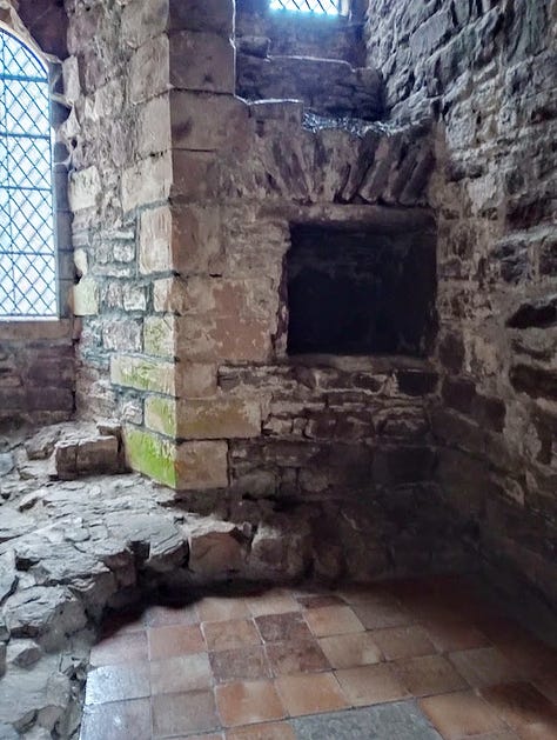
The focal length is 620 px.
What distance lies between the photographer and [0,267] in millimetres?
4078

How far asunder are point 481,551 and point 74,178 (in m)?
3.26

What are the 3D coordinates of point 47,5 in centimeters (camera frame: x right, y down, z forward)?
(-142, -225, 380)

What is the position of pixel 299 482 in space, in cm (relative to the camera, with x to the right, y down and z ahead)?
(11, 62, 338)

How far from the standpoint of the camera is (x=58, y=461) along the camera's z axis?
3479 millimetres

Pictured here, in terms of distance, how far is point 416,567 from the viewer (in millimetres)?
3162

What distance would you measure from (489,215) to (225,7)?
164cm

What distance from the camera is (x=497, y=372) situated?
2.90 meters

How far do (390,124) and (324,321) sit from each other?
1.24 m

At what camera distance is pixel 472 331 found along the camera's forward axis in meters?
3.08

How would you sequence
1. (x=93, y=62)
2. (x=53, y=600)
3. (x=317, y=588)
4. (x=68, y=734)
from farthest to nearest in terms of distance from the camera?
(x=93, y=62)
(x=317, y=588)
(x=53, y=600)
(x=68, y=734)

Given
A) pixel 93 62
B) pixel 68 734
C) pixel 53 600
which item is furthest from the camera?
pixel 93 62

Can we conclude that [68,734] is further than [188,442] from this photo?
No

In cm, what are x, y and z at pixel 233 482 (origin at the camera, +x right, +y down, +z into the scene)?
(-24, 60, 329)

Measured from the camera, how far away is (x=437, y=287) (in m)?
3.39

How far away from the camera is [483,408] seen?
3.03m

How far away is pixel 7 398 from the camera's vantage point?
402 cm

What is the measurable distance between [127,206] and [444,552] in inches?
99.8

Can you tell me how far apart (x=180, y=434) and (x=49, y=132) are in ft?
7.57

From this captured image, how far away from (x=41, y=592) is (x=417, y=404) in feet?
6.90

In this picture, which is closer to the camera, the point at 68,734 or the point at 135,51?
the point at 68,734

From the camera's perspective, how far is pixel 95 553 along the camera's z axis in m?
2.73

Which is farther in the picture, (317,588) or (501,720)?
(317,588)
